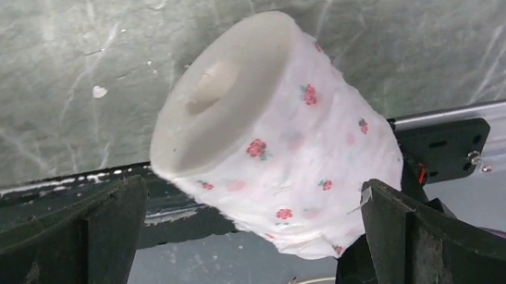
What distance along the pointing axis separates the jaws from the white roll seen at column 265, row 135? approximately 20 millimeters
